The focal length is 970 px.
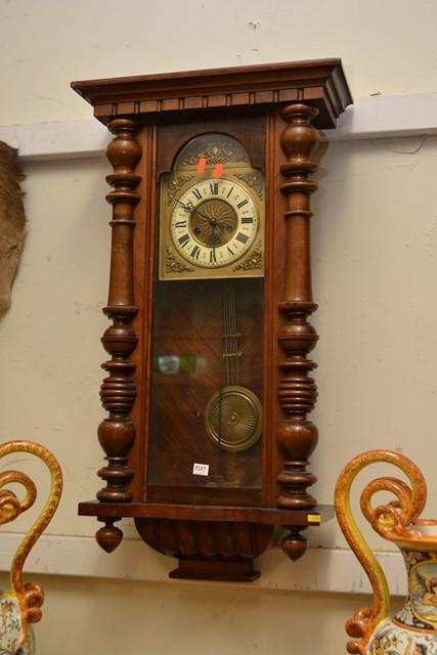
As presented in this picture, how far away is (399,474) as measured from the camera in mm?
1527

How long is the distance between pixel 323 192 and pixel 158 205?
0.28 metres

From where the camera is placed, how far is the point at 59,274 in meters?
1.74

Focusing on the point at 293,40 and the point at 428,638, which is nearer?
the point at 428,638

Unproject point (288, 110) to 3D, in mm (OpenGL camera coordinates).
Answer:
(104, 326, -1461)

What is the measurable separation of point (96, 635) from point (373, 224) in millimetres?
828

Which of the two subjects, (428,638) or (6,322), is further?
(6,322)

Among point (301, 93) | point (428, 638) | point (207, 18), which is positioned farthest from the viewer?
point (207, 18)

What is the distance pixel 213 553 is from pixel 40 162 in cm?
78

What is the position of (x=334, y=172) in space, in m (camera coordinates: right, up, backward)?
(0.19, 0.26, -1.62)

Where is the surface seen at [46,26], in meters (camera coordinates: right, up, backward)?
(-0.32, 0.56, -1.80)

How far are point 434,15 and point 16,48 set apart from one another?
761 millimetres

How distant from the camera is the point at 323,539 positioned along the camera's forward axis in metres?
1.54

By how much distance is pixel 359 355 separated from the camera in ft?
5.16

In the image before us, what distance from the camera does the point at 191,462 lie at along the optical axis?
1.48 m

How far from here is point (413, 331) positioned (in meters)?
1.56

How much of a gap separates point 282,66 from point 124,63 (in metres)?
0.41

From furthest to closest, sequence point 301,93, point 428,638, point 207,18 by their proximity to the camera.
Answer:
point 207,18 > point 301,93 > point 428,638

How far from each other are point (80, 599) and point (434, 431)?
26.0 inches

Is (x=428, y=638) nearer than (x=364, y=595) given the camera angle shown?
Yes

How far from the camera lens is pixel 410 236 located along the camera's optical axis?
1.58m

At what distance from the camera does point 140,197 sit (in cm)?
153

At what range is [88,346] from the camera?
1707 mm
